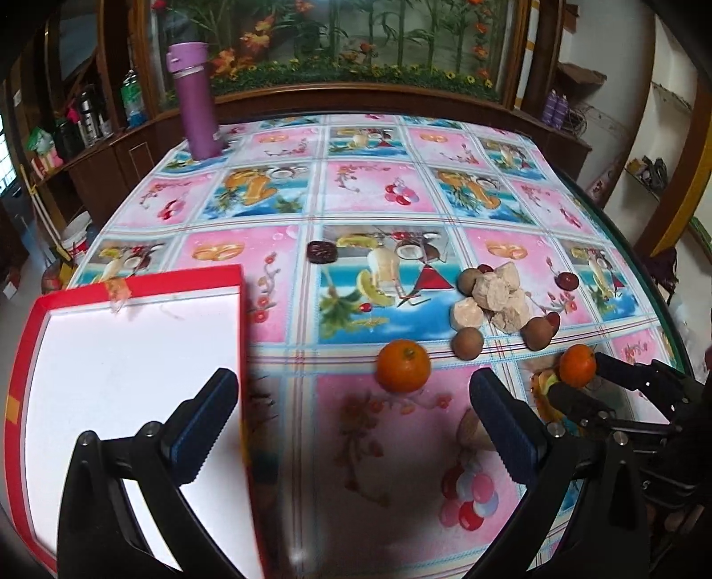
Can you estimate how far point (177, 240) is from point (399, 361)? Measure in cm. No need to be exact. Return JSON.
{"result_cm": 25}
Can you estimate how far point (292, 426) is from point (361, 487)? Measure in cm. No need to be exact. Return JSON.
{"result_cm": 5}
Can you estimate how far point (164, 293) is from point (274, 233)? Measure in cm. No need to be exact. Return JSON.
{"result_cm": 12}
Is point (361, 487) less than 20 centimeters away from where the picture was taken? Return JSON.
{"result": true}
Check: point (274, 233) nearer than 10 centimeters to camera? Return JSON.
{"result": false}
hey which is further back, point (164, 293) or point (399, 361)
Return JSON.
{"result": "point (164, 293)"}
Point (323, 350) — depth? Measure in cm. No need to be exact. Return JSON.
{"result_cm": 18}
